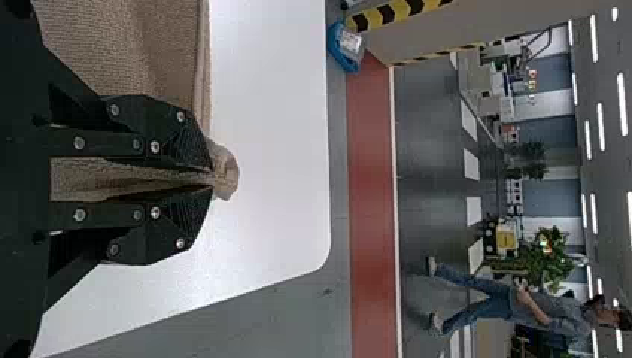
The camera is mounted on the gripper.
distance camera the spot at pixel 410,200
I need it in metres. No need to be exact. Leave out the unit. 3.27
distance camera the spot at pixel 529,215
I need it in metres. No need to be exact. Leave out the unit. 12.75
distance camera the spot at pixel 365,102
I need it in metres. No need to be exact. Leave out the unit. 2.53
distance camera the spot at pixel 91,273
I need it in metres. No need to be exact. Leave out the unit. 0.22
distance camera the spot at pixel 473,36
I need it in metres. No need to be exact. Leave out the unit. 2.38
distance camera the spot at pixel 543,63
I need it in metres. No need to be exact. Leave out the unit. 11.87
